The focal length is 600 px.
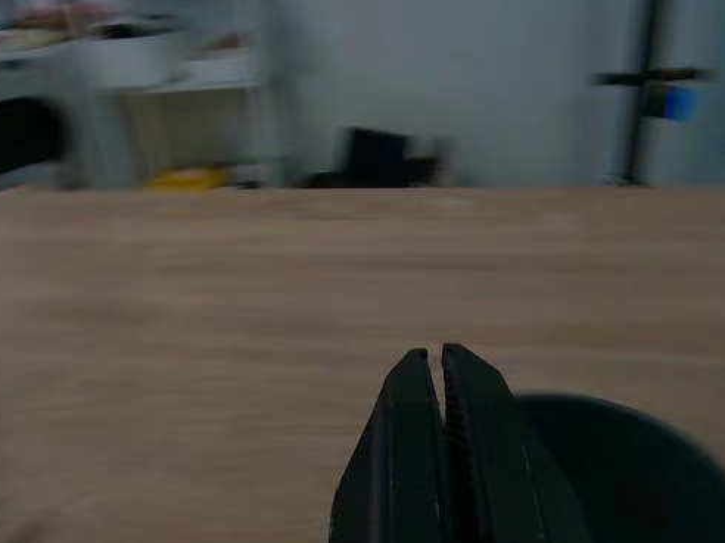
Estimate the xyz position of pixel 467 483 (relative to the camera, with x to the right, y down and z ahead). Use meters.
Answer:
(0.013, 0.026, 0.071)

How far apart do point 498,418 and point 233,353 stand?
276mm

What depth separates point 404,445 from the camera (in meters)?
0.076

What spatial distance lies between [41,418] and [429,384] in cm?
28.1

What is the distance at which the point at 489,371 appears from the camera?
94 millimetres

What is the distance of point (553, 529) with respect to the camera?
0.065 meters

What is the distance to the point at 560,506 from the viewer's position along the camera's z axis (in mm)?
68

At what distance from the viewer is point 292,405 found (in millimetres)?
289

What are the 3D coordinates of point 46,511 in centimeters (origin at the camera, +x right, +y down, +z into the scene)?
(-13.0, 9.9, 24.3)

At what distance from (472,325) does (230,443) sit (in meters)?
0.146

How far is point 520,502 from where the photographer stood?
0.221ft

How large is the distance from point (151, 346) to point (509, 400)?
0.311m

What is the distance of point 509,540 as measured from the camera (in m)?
0.063

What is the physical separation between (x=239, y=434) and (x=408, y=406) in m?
0.208

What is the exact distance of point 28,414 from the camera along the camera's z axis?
0.308 meters

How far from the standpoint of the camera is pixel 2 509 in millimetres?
247

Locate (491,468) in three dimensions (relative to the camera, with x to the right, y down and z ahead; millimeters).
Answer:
(16, 24, 71)
